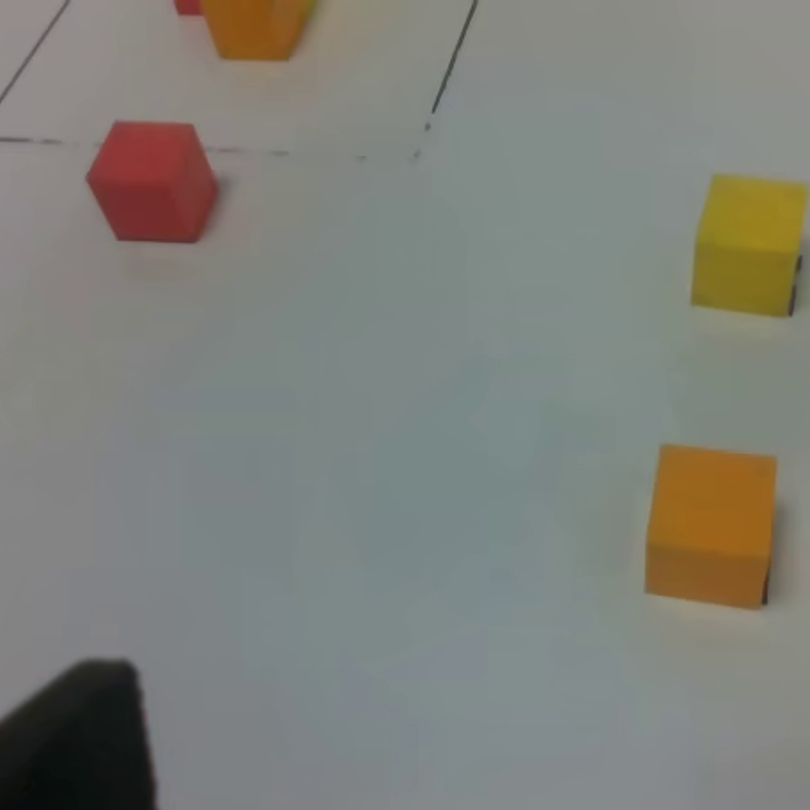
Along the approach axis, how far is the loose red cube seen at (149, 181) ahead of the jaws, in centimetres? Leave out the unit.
36.4
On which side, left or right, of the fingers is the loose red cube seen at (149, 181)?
left
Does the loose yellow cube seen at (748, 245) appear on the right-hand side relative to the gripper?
yep
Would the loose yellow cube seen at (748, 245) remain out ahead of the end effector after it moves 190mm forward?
yep
